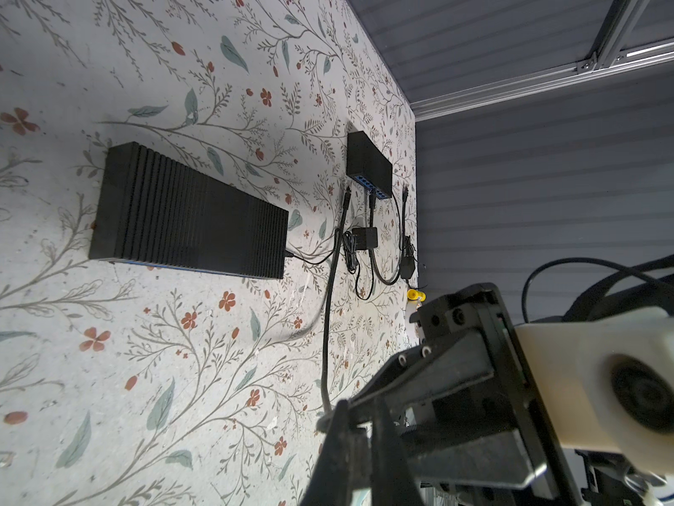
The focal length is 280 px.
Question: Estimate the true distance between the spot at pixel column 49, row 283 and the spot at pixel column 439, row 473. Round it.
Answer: 8 inches

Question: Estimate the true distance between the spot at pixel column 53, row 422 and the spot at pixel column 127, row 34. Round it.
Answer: 9 inches

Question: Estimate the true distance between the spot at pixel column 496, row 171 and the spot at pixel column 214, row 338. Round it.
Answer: 31 inches

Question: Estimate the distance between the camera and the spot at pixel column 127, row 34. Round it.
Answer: 8 inches

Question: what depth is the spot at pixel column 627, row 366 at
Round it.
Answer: 3 inches

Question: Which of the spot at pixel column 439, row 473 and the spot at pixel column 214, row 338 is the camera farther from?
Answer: the spot at pixel column 214, row 338

